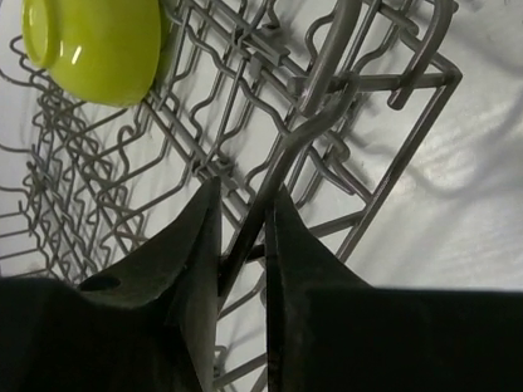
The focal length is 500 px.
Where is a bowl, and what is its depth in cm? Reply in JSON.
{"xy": [92, 15], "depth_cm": 28.1}
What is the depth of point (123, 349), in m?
0.050
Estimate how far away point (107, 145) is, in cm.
41.4
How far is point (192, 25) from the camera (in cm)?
29.5
